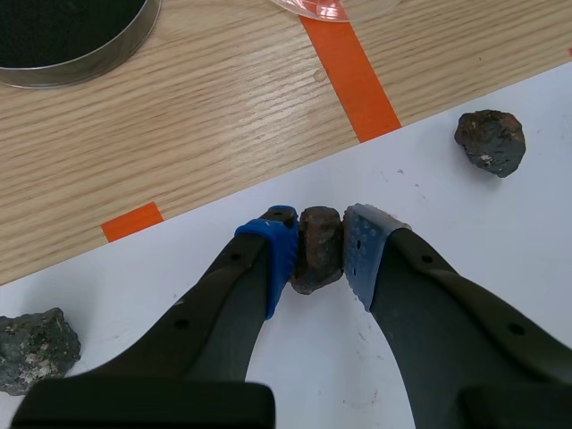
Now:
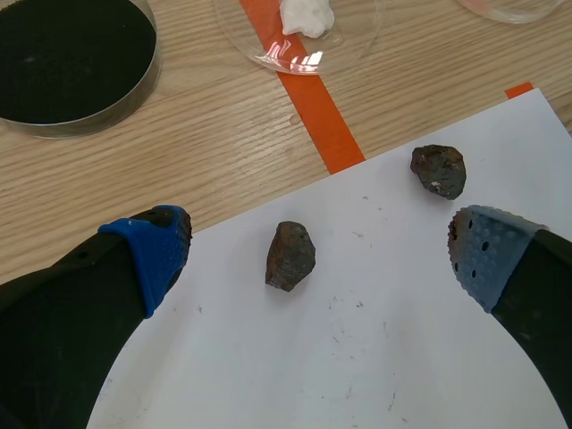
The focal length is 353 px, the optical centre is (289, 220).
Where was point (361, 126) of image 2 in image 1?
[398, 86]
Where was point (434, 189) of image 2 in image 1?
[484, 163]
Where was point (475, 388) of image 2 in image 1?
hidden
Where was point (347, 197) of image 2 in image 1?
[379, 171]
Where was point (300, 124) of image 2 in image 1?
[326, 81]
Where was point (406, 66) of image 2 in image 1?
[453, 15]
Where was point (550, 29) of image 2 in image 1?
out of view
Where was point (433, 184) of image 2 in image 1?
[483, 158]
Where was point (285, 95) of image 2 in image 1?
[309, 45]
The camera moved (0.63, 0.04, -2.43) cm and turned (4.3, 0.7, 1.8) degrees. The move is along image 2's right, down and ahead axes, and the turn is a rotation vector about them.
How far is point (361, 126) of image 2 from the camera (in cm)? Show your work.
In image 1: (398, 86)
Lens distortion: small
Corrected for the turn = (398, 86) rotated by (-4.3, -0.7, -1.8) degrees = (387, 113)
Disparity in x = 387 − 361 = 26 px
Pixels from centre = 387 − 289 = 98 px
Depth = (focal length × move right − pixels from centre × move ahead) ÷ disparity = (353 × 0.63 − 98 × (-2.43)) ÷ 26 = (222.39 − (-238.14)) ÷ 26 = 460.53 ÷ 26 = 17.7 cm
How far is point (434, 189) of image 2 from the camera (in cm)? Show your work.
In image 1: (484, 163)
Lens distortion: small
Corrected for the turn = (484, 163) rotated by (-4.3, -0.7, -1.8) degrees = (475, 184)
Disparity in x = 475 − 434 = 41 px
Pixels from centre = 475 − 289 = 186 px
Depth = (focal length × move right − pixels from centre × move ahead) ÷ disparity = (353 × 0.63 − 186 × (-2.43)) ÷ 41 = (222.39 − (-451.98)) ÷ 41 = 674.37 ÷ 41 = 16.4 cm
